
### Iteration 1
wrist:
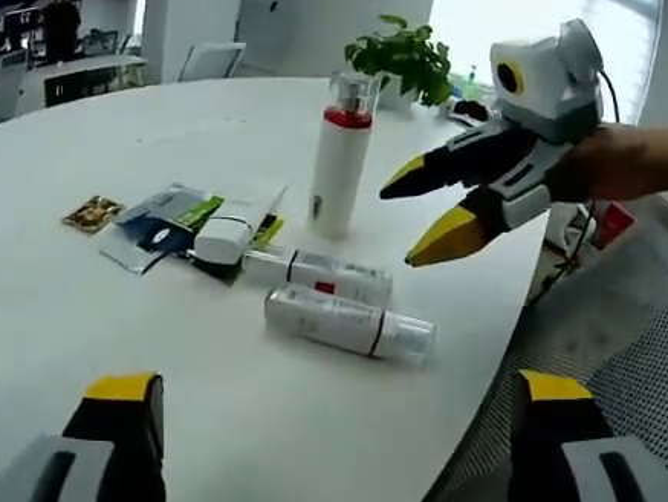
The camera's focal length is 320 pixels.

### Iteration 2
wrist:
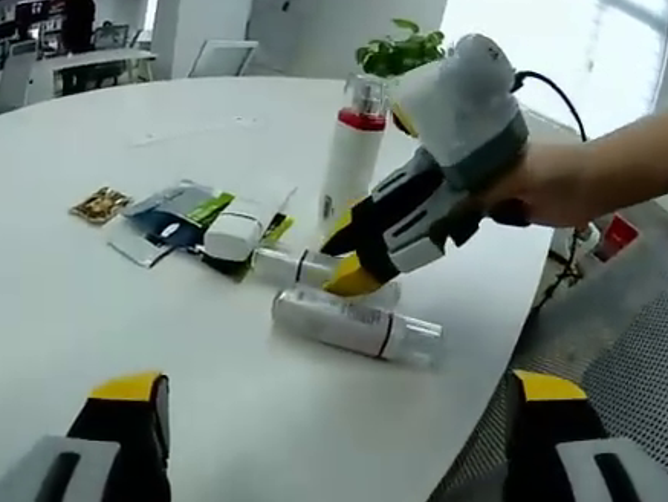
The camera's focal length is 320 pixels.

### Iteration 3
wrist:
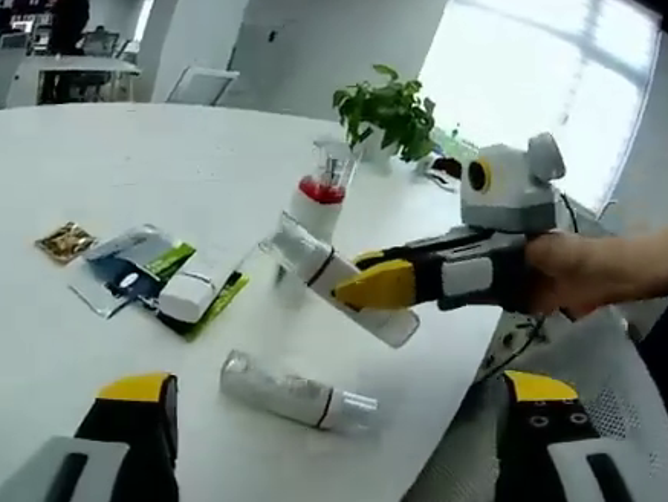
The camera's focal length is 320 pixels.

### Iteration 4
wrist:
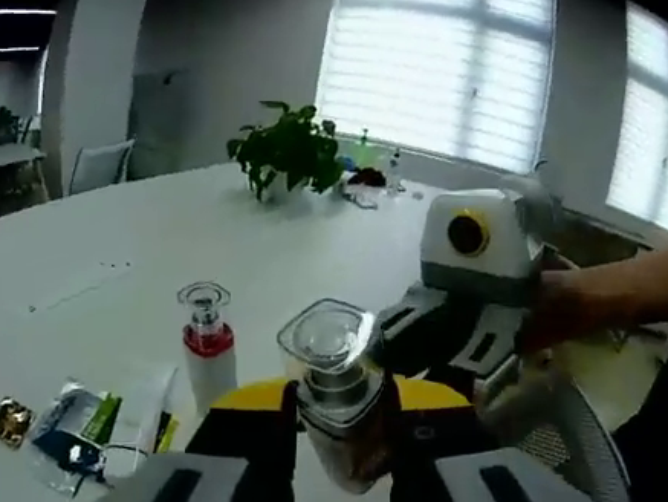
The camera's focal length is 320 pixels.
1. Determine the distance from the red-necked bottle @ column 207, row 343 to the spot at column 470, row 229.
approx. 8.5 inches
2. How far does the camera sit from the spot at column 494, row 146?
approx. 82.5 inches
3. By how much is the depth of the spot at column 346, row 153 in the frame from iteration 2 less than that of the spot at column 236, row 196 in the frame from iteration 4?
31.3 inches
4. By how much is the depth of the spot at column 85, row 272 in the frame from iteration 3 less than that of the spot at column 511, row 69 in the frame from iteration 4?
62.8 inches
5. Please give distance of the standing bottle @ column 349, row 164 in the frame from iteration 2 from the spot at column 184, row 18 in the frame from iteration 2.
approx. 111.7 inches
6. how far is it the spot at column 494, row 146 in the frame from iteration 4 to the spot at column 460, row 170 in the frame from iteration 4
approx. 13.1 inches
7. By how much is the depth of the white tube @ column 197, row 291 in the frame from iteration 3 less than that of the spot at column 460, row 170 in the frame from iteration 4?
75.6 inches
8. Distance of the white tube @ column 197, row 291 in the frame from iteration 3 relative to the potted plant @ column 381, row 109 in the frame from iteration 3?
approx. 34.4 inches
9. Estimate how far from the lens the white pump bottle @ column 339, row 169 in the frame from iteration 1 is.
approx. 11.7 inches
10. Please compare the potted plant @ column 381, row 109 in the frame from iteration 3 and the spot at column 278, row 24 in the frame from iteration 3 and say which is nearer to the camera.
the potted plant @ column 381, row 109 in the frame from iteration 3
